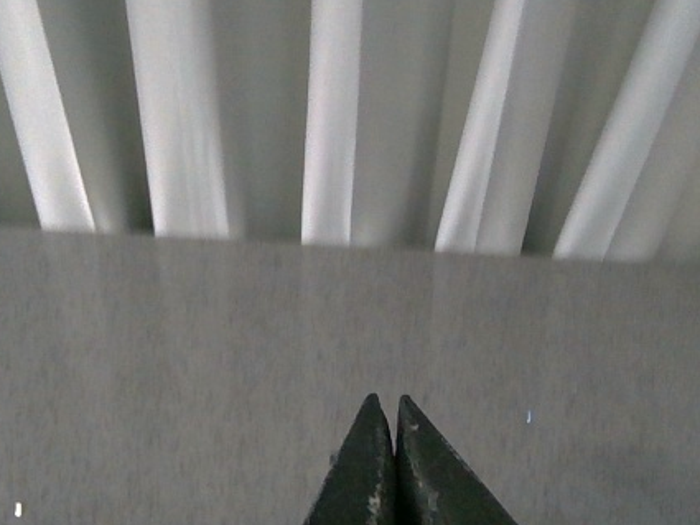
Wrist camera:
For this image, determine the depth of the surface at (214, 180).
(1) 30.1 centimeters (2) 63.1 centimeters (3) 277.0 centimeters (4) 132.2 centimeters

2

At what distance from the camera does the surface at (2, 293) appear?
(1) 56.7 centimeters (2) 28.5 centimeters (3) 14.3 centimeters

1

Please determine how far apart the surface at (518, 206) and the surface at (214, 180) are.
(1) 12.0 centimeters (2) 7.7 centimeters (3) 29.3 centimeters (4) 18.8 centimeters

3

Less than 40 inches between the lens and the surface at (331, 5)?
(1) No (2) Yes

2

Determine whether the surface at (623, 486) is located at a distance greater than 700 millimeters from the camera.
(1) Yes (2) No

2

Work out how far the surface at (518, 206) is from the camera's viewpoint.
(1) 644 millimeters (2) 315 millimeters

1

